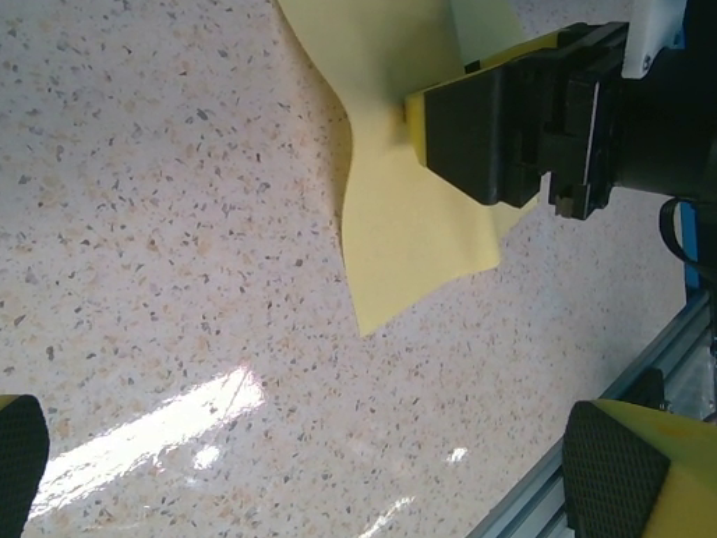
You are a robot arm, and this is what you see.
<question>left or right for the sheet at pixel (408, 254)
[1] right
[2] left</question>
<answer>[1] right</answer>
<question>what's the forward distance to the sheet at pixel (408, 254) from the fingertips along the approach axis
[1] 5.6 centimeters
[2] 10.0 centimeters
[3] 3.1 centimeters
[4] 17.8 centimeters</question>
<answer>[4] 17.8 centimeters</answer>
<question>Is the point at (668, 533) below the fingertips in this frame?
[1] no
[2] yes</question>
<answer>[2] yes</answer>
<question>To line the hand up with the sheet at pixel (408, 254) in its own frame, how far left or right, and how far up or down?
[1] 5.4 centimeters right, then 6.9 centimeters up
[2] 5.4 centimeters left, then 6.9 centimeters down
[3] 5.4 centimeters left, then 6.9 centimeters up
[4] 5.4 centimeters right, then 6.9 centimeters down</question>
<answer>[4] 5.4 centimeters right, then 6.9 centimeters down</answer>
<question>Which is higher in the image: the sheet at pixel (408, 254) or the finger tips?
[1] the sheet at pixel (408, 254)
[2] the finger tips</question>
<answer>[1] the sheet at pixel (408, 254)</answer>
